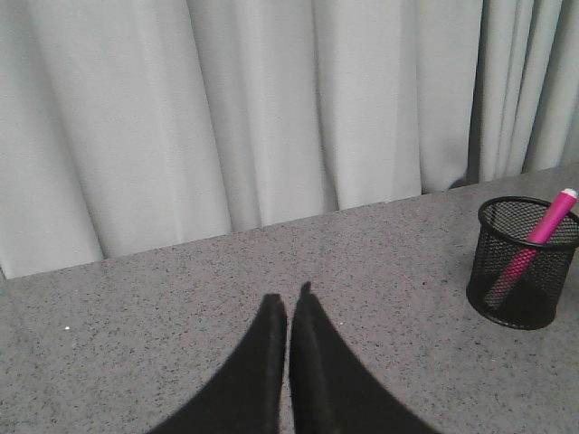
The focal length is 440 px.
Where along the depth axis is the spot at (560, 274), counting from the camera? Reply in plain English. In camera coordinates, the spot at (560, 274) has a depth of 38.1 cm.
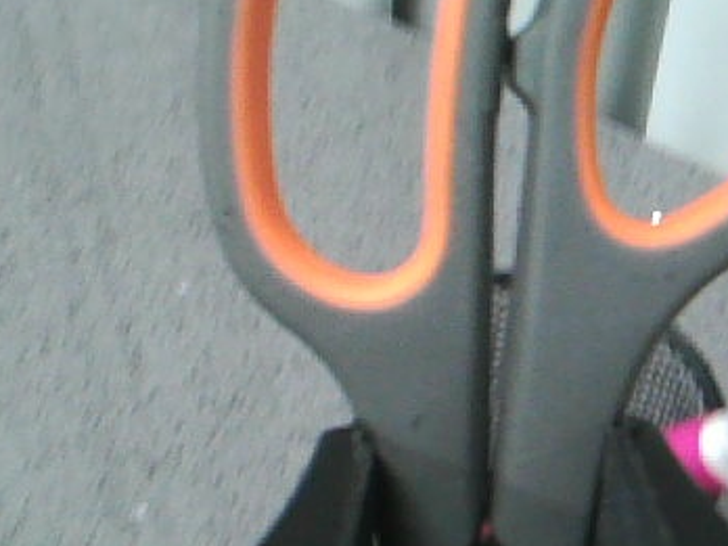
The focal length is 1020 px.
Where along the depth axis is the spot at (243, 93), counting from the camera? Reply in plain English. In camera coordinates, the spot at (243, 93) has a depth of 12.1 cm.
